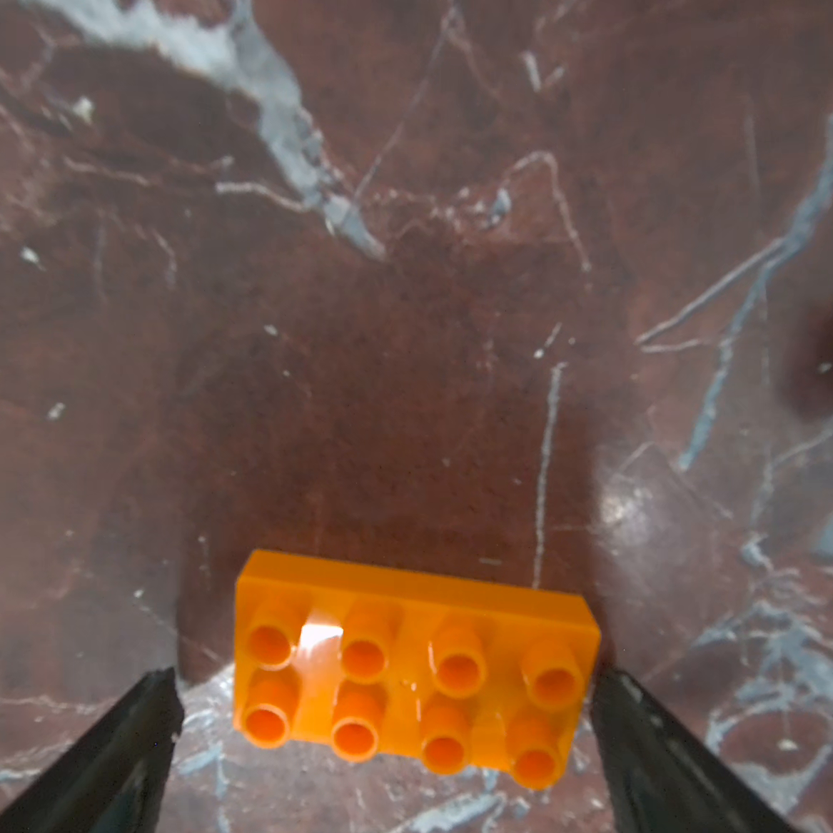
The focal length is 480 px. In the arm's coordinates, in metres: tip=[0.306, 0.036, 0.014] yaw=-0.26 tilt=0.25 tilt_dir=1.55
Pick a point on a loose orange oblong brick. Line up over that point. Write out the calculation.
Loose orange oblong brick: pixel (414, 659)
Where the gripper would land: (385, 695)
Error right in the picture ≈ 0.005 m
Error up in the picture ≈ 0.012 m
Picture right, in the arm's axes = (cos(yaw), sin(yaw)) = (cos(-0.26), sin(-0.26)) = (0.966, -0.257)
Picture up, in the arm's axes = (-sin(yaw), cos(yaw)) = (0.257, 0.966)
Move = error right * picture right + error up * picture up = 0.005 * (0.966, -0.257) + 0.012 * (0.257, 0.966) = (0.008, 0.010) m
Target = tip + move = (0.306, 0.036) + (0.008, 0.010) = (0.314, 0.046) m
Length of the move = sqrt(0.008^2 + 0.010^2) = 0.013 m
Already lined up (within 0.02 m)? 0.013 < 0.02, so yes
